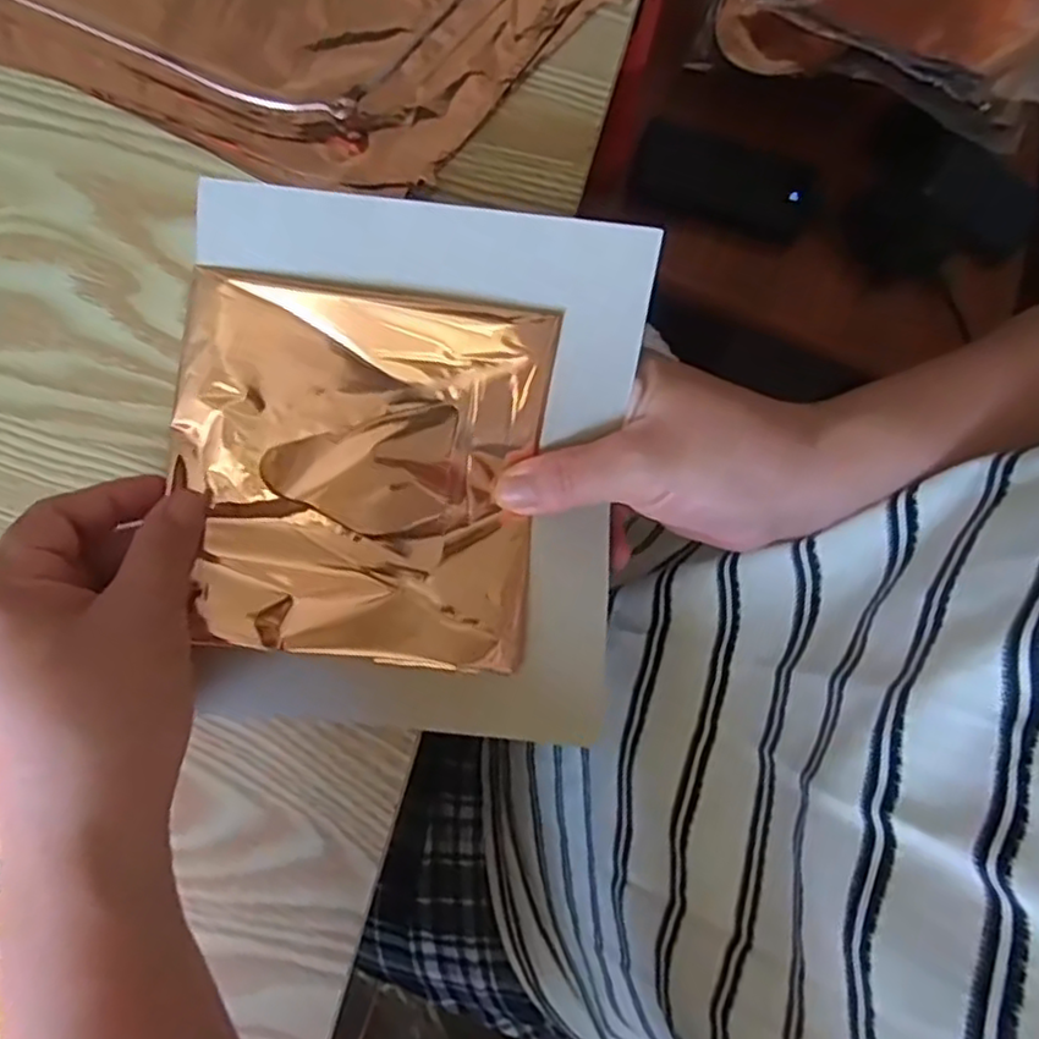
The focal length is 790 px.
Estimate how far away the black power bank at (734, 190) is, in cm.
69.4
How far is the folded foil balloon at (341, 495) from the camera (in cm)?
29.0
